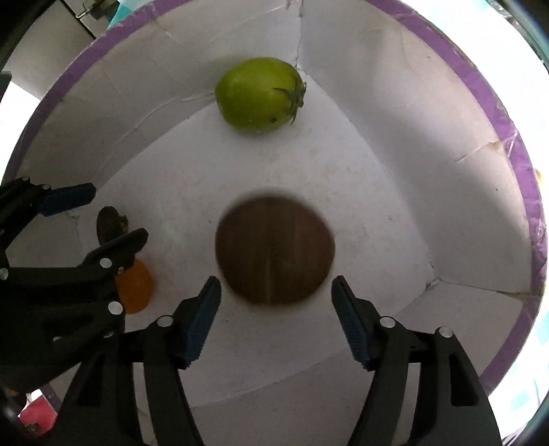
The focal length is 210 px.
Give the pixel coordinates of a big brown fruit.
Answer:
[275, 250]

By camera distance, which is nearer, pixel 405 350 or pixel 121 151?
pixel 405 350

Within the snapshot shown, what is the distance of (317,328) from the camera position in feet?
0.478

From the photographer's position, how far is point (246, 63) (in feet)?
0.342

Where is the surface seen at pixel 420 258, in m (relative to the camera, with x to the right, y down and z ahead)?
(0.120, 0.026, 0.145)

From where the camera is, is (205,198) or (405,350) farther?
(205,198)

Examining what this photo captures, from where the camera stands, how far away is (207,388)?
0.144 metres

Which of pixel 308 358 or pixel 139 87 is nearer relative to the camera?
pixel 139 87

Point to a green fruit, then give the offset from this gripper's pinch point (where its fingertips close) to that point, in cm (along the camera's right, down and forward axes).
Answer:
[261, 94], offset (-1.0, -11.5, -2.2)

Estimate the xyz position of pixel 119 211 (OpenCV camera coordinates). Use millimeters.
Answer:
(-144, -15, 156)

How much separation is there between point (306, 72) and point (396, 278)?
195mm

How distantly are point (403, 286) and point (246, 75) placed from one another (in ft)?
0.619

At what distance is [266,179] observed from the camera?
0.505ft

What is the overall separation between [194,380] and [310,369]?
0.345 ft

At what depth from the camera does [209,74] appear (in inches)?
5.06

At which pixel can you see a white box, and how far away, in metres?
[395,113], 0.111 metres

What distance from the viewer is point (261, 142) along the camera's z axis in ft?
0.511

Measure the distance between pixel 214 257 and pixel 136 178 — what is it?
10.5 centimetres

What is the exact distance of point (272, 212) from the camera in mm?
90

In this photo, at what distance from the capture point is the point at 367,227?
149mm
